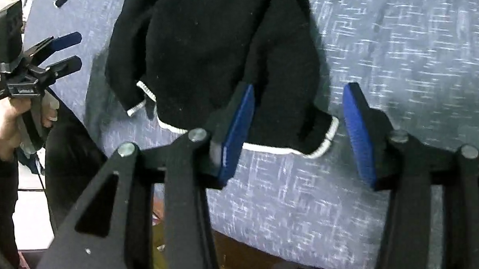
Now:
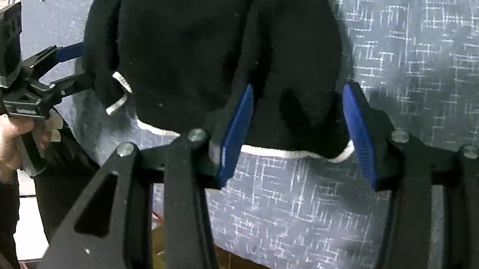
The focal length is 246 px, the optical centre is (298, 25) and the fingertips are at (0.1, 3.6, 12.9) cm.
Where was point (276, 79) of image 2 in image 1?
[270, 93]
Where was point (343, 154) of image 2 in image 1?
[318, 152]
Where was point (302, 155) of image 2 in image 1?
[288, 152]
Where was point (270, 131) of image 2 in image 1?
[265, 132]
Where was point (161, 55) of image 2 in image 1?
[183, 71]
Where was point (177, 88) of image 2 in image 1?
[193, 97]
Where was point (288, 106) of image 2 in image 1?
[279, 114]
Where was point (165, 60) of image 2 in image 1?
[186, 75]
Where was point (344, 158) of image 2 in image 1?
[318, 156]
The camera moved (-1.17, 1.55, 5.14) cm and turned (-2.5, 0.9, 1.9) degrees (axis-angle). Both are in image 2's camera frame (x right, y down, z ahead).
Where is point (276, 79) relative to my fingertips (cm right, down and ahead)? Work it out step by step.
Match in image 1: (270, 93)
Lens distortion: small
Corrected for the turn = (270, 93) rotated by (2.5, -0.9, -1.9) degrees = (268, 83)
Shift in x = 268 - 276 = -8 px, too small to triangulate
Depth by eye ~ 15.4 cm
Right of the camera = (x - centre x) * depth / focal length = (276 - 298) * 15.4 / 246 = -1.4 cm
Down from the camera = (y - centre y) * depth / focal length = (79 - 25) * 15.4 / 246 = 3.4 cm
From the fingertips = (right, down, depth) - fingertips = (-1.4, 3.4, 15.4) - (0.1, 3.6, 12.9) = (-1.5, -0.2, 2.5) cm
Is that point where the fingertips would close? no
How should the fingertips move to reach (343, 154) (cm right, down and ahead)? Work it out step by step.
Match in image 1: (318, 152)
Lens distortion: too large to triangulate
Depth by eye ~ 13.5 cm
Right of the camera ~ 2.8 cm
Down from the camera ~ 7.9 cm
From the fingertips = (right, down, depth) - fingertips = (2.8, 7.9, 13.5) - (0.1, 3.6, 12.9) = (2.7, 4.3, 0.6) cm
Is that point where the fingertips would close? no
